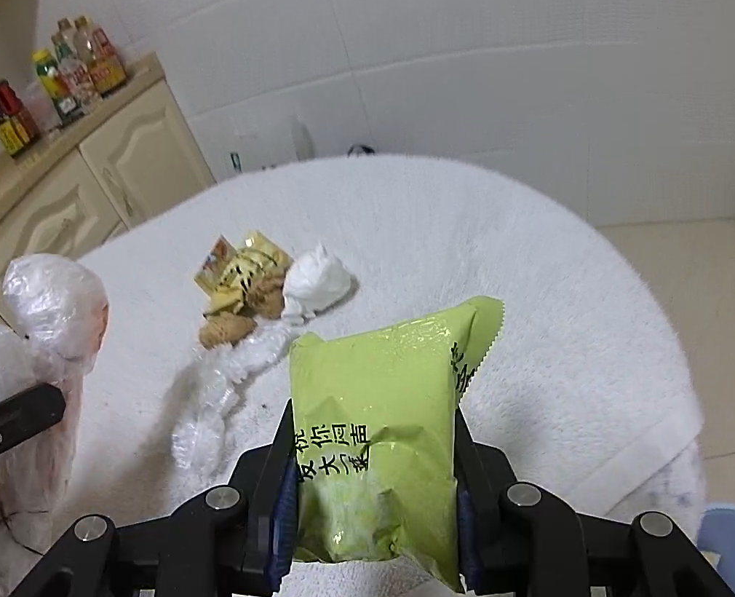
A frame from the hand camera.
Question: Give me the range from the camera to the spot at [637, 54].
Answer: about 82.4 cm

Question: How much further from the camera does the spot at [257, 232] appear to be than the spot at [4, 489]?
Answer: about 18.6 cm

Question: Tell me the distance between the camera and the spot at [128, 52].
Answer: about 100.1 cm

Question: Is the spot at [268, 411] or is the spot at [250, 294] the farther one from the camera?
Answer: the spot at [250, 294]

